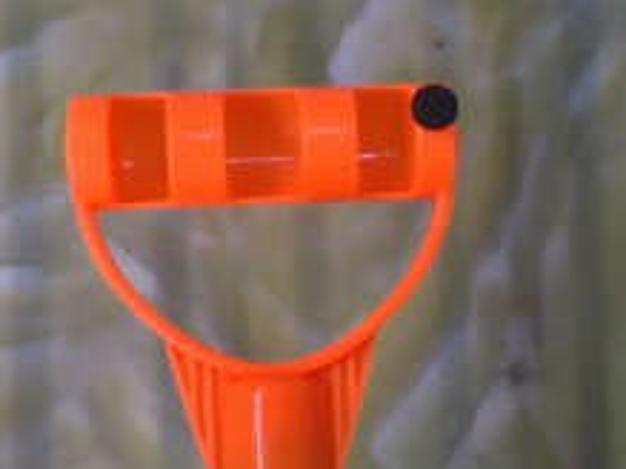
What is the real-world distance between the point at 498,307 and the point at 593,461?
2.03 inches

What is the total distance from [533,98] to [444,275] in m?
0.057

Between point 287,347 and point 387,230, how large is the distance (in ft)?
0.144

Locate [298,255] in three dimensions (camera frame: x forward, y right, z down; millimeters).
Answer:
(366, -4, 6)

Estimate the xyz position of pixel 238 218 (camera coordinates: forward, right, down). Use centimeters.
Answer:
(36.5, -2.1, -0.4)

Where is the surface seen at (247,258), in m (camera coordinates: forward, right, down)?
(0.365, -0.019, 0.007)

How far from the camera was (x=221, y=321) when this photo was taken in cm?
36.3

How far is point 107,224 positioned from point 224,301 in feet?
0.129

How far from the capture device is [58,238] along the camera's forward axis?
0.361 m

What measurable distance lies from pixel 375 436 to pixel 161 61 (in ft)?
0.401

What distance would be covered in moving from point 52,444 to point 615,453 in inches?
6.28

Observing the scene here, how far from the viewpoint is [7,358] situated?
0.358m

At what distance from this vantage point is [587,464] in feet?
1.208

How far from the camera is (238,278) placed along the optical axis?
1.194 ft

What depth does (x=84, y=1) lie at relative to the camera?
1.200 ft

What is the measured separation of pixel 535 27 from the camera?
375mm

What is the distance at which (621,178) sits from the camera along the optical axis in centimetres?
37.4

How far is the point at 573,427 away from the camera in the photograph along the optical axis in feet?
1.209
